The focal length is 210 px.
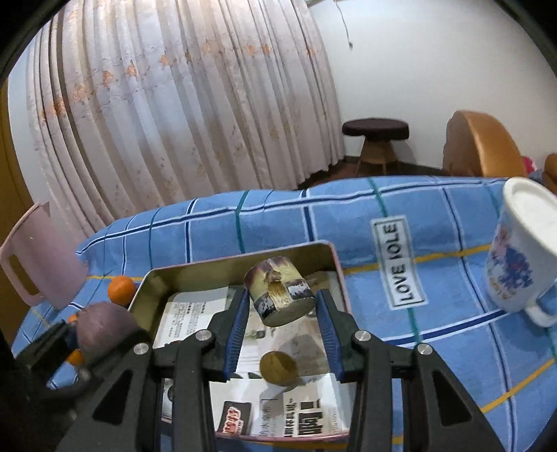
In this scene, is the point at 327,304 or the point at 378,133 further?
the point at 378,133

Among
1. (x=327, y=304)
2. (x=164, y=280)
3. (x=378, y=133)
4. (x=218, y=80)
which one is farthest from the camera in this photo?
(x=378, y=133)

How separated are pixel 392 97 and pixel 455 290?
7.434 ft

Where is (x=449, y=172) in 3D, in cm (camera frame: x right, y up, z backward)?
(134.8, 53.1, -124.3)

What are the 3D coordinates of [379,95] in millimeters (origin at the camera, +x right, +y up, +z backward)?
(1009, 1471, -1639)

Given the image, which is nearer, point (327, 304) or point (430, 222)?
point (327, 304)

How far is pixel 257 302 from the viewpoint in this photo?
0.358ft

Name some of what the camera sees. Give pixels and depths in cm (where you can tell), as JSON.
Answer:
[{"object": "stool", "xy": [376, 135], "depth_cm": 147.7}, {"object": "tan chair", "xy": [480, 146]}, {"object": "pink jug", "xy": [38, 257]}, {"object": "white printed mug", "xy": [518, 264]}]

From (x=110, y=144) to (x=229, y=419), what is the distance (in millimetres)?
1141

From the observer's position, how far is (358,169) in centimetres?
179.9

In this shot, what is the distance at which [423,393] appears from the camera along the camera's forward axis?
0.140 feet

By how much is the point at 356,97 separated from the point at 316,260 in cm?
233.5

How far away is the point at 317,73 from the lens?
1582 mm

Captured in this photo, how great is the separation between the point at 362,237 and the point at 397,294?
6.4 cm

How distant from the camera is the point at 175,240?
0.262 m

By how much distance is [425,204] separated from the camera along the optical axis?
179mm

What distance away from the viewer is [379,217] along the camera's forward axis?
0.191 m

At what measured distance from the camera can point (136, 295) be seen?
17.9 centimetres
